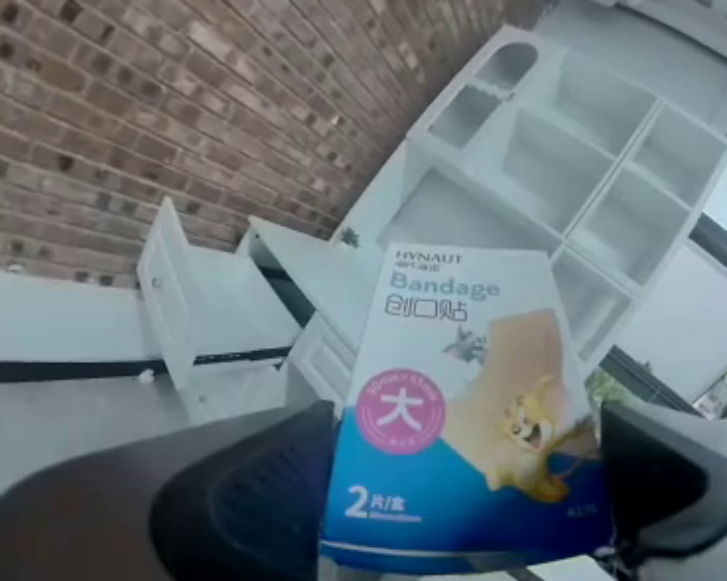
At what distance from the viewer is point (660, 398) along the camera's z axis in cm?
100.6

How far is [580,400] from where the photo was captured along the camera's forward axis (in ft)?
0.258

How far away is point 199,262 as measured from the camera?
31.72 inches

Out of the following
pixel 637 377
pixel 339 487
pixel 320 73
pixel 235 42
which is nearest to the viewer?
pixel 339 487

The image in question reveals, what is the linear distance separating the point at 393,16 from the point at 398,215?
0.815m

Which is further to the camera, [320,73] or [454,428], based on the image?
[320,73]

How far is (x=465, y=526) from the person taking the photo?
0.215 feet

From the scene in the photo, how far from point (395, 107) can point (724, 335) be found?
79.87 inches

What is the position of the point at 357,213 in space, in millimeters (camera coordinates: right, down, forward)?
(-30, -300, 1172)

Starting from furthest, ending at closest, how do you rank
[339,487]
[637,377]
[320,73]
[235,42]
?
[637,377]
[320,73]
[235,42]
[339,487]

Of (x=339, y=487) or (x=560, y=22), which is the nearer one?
(x=339, y=487)

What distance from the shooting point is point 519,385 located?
88mm

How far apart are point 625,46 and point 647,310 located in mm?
1446

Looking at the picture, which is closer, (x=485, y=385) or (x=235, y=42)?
(x=485, y=385)

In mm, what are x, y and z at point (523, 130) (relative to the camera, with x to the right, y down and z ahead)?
(579, -622, 926)

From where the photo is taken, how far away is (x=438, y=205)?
125.2 cm

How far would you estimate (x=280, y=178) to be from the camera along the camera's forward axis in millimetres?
1022

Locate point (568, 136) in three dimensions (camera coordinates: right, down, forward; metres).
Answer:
(0.641, -0.513, 0.734)

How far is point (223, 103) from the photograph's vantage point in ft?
2.401

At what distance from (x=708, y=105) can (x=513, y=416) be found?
5.829 ft

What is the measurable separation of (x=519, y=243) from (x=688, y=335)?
114.2cm

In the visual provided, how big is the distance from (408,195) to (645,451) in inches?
54.21

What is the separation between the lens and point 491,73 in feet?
3.039
